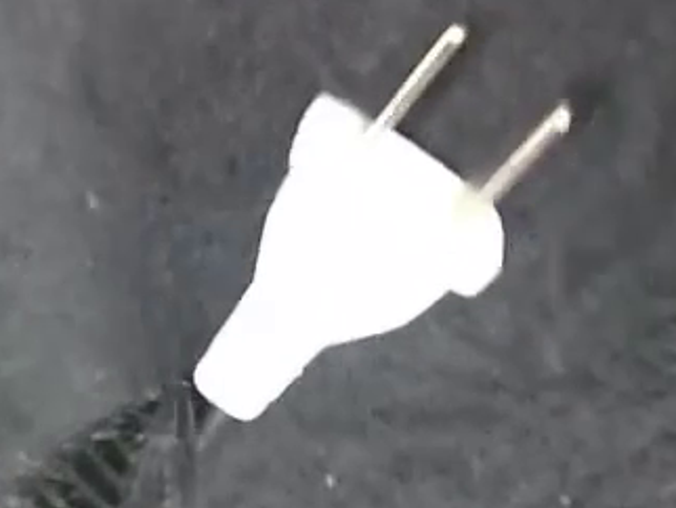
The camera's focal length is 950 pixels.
sensor-to-smooth white plug at (x=372, y=246) distance ... 4.2 inches
camera distance pixel (x=567, y=437) minus pixel (x=252, y=30) ... 1.3 inches
estimated 3D distance, pixel (x=674, y=458) to the smooth white plug at (x=372, y=246) ... 2.2 inches
measured distance pixel (x=567, y=437) to pixel (x=257, y=496) ... 1.7 inches
estimated depth of pixel (x=257, y=496) ... 5.1 inches
direct distance pixel (x=74, y=5)–pixel (x=252, y=30) ... 0.7 inches
pixel (x=70, y=80) to pixel (x=586, y=506) straight line ... 3.6 inches
